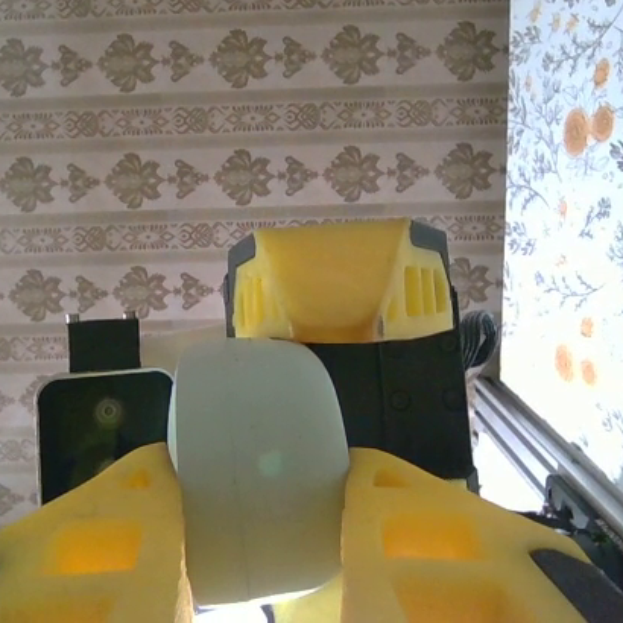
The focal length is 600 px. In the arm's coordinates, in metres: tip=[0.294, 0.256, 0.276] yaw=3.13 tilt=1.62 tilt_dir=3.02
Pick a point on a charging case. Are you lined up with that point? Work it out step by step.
Charging case: at (259, 464)
Where the gripper would land, going straight down: right of the picture
Offset right in the picture ≈ -0.003 m
Offset up in the picture ≈ -0.006 m
Picture right, in the arm's axes = (cos(yaw), sin(yaw)) = (cos(3.13), sin(3.13)) = (-1.000, 0.012)
Picture up, in the arm's axes = (-sin(yaw), cos(yaw)) = (-0.012, -1.000)
Move = offset right × picture right + offset up × picture up = -0.003 × (-1.000, 0.012) + (-0.006) × (-0.012, -1.000) = (0.003, 0.006) m
Target = tip + move = (0.294, 0.256) + (0.003, 0.006) = (0.297, 0.262) m
Distance to move = √(0.003² + 0.006²) = 0.007 m
Lined up (within 0.02 m)? 0.007 < 0.02, so yes
